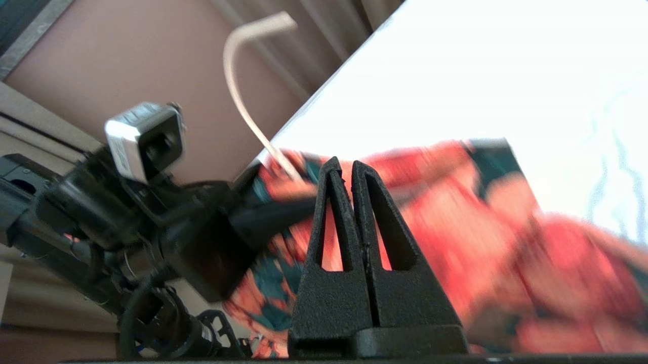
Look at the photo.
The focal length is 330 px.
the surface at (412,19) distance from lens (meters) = 0.823
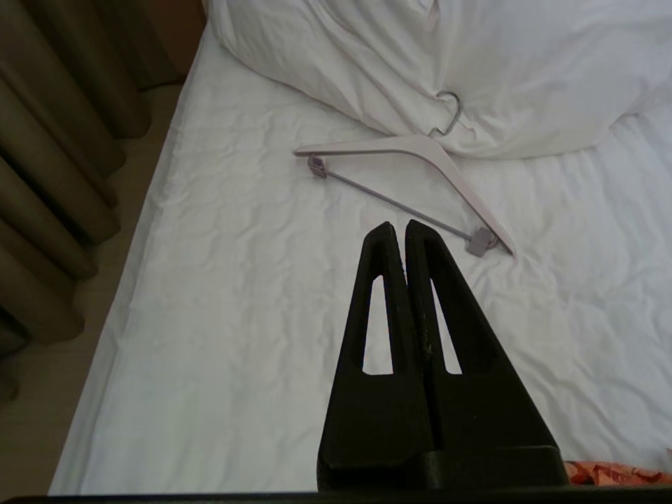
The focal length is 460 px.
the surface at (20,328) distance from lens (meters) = 1.384
